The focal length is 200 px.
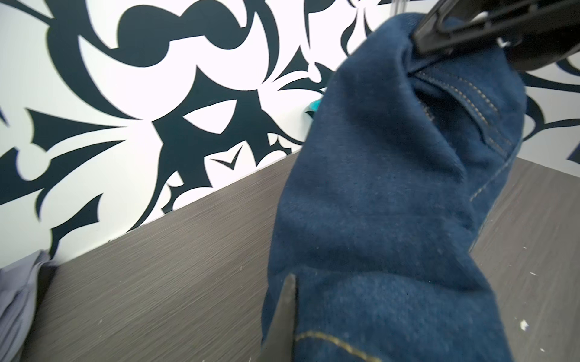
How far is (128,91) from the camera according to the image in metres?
0.358

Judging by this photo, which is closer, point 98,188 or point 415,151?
point 415,151

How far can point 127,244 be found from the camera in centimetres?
39.2

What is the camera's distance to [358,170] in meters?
0.120

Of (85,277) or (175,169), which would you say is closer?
(85,277)

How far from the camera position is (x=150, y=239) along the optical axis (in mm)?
395

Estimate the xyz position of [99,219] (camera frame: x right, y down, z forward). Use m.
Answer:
(-0.399, 0.086, 0.410)

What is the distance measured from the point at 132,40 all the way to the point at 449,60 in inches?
17.52

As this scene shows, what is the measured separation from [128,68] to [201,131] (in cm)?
15.2

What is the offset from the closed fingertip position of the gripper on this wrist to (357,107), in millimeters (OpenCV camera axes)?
(39, -90, 32)

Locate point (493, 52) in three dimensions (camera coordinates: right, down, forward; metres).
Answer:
(0.123, -0.071, 0.127)

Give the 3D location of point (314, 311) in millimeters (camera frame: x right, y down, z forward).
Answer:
(6, 45, 71)

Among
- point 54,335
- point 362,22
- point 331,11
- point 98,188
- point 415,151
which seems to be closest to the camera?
point 415,151

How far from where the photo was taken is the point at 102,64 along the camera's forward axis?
326mm

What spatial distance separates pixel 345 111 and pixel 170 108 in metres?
0.404

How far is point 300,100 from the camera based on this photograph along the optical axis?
570 millimetres

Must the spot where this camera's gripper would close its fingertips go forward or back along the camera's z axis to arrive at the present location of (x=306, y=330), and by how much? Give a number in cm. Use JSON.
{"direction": "back", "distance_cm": 2.7}

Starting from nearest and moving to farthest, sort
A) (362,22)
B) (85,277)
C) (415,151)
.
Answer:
1. (415,151)
2. (85,277)
3. (362,22)

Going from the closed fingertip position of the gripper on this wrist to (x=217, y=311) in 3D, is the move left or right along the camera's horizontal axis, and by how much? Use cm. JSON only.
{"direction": "left", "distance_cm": 11.1}

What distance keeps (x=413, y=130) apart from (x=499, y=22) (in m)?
0.068

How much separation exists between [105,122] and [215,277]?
1.050 ft

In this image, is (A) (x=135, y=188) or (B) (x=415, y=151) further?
(A) (x=135, y=188)

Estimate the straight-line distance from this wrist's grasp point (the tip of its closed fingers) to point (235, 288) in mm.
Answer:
260

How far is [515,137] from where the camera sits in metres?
0.129

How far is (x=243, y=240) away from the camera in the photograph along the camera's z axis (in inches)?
14.71

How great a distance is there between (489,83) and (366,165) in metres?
0.093

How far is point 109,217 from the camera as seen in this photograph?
417 millimetres
